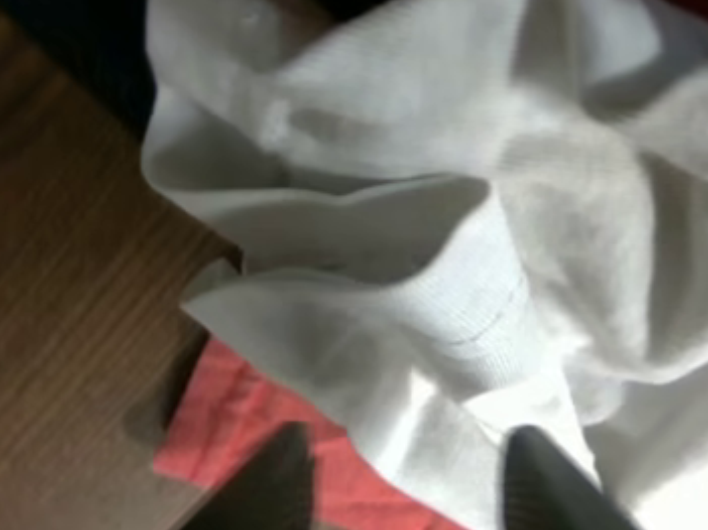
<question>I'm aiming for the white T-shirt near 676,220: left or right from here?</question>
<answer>right</answer>
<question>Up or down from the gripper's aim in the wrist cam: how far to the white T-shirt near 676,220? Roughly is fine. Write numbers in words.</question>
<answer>up four centimetres</answer>
